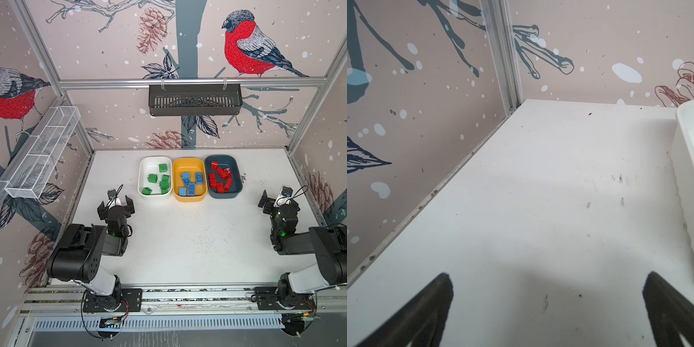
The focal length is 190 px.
The range from the camera to the white tub at 690,167 is 16 centimetres.
The spot at pixel 471,153 is more remote from the camera than the spot at pixel 405,127 by 12 centimetres.
The picture puts the spot at pixel 634,169 at a depth of 25 centimetres.
The picture puts the spot at pixel 660,85 at a depth of 36 centimetres.
The real-world distance between the white tub at 690,167 and the spot at pixel 405,127 is approximately 36 centimetres.
From the look of it, the spot at pixel 616,57 is 37 centimetres from the camera.
The straight-line distance between the spot at pixel 660,85 and the spot at pixel 616,57 is 11 centimetres.
As the crow flies, the spot at pixel 634,169 to the spot at pixel 653,198 is 5 centimetres.
